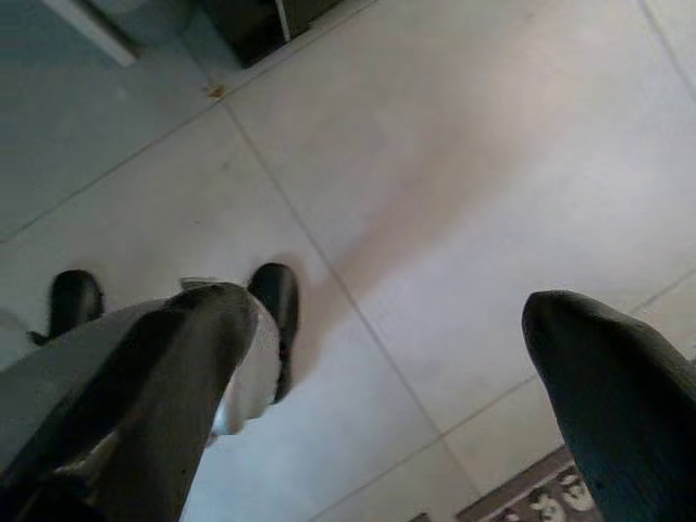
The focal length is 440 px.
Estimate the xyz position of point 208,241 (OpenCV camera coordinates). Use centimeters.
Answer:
(-20.0, -2.4, 62.4)

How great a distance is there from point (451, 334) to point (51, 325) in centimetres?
57.2

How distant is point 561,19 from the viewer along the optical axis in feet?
2.099

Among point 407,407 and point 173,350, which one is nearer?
point 173,350

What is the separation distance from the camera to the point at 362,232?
63.3 centimetres

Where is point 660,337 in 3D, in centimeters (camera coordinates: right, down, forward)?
(5.2, 1.3, 7.3)

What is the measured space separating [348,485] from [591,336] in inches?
26.35

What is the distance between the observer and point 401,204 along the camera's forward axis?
63.3cm

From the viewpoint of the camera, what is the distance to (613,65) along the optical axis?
65.2cm

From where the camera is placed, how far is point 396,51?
0.625m

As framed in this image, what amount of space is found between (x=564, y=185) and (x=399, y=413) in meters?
0.426

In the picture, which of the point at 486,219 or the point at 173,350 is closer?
the point at 173,350

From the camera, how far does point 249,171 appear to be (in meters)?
0.622

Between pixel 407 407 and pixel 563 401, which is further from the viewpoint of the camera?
pixel 407 407

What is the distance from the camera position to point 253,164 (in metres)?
0.623

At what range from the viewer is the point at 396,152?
0.632m

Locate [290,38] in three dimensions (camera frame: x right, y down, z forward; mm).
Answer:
(-78, -300, 591)

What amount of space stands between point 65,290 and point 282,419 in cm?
35.6

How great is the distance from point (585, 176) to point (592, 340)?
2.251ft

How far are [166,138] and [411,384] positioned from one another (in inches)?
19.69

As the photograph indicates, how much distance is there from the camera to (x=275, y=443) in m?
0.653
